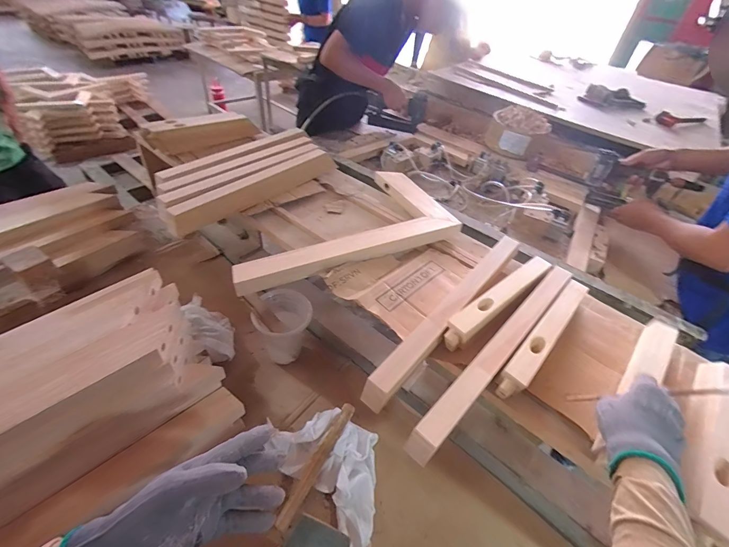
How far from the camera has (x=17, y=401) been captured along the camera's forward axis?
1.189 ft

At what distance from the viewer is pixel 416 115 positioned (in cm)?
142.7

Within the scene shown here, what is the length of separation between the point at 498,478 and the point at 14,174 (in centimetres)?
193.8

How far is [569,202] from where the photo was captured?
122.8 centimetres

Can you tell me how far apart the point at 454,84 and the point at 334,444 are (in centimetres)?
174.1

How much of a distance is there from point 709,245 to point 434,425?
2.762 feet

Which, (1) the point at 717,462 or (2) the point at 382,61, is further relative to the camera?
(2) the point at 382,61

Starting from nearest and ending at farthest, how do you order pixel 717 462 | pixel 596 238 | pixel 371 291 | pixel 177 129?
pixel 717 462 < pixel 371 291 < pixel 177 129 < pixel 596 238

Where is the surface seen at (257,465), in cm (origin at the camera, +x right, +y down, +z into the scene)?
(-11.4, 20.4, 36.1)

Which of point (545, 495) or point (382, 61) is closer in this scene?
point (545, 495)

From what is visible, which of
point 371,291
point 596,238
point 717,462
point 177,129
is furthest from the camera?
point 596,238

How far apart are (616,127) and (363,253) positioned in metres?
1.587

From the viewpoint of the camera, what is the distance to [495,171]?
1328 millimetres

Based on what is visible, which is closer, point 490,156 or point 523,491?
point 523,491

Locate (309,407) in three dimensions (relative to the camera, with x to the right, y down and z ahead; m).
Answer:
(-0.115, 0.278, 0.704)

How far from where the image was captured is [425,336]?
46.2 centimetres

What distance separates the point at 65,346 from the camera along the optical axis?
414 millimetres

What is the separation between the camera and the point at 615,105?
1.734 m

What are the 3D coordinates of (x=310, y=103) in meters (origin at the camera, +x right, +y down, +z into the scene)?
(-0.236, -0.747, 1.496)

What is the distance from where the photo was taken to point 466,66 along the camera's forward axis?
196.8cm

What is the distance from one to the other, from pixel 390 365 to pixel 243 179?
0.563 meters

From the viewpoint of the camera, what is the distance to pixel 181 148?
0.933 metres

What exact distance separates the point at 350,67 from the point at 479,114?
0.740 meters
